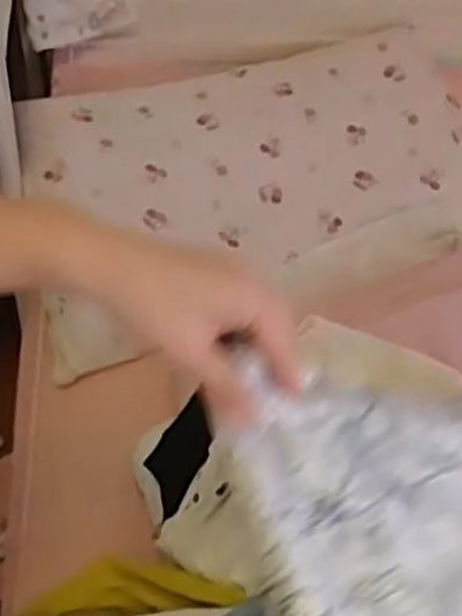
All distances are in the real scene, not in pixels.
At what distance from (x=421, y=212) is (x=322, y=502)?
734 mm

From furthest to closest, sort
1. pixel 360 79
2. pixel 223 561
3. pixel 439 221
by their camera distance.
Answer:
pixel 360 79
pixel 439 221
pixel 223 561

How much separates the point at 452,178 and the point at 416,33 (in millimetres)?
295

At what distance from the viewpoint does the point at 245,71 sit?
1244 mm

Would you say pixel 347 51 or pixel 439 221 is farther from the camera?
pixel 347 51

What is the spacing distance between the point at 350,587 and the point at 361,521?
3.3cm

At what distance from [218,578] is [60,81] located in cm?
86.6

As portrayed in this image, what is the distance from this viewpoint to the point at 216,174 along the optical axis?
1.094 metres

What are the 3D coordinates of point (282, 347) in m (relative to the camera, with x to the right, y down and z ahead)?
(0.027, 0.020, 0.424)

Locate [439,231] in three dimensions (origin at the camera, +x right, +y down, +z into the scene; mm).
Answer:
(272, -101, 1076)

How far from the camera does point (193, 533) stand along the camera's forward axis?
0.780 metres

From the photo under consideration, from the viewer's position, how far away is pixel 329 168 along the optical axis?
1119mm

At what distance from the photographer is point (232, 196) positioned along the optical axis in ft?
3.556

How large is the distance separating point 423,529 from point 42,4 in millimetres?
975

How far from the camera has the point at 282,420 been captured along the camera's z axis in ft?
1.445

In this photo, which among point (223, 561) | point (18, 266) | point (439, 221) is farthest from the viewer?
point (439, 221)

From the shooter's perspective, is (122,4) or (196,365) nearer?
(196,365)

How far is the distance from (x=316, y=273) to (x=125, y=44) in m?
0.508

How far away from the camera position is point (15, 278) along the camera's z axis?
1.247 feet

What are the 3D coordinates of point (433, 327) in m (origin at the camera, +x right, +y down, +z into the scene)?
(0.224, 0.021, 0.916)

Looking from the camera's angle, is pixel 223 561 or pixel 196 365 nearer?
pixel 196 365

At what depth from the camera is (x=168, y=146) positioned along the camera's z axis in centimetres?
109.5

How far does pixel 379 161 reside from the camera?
1132 mm
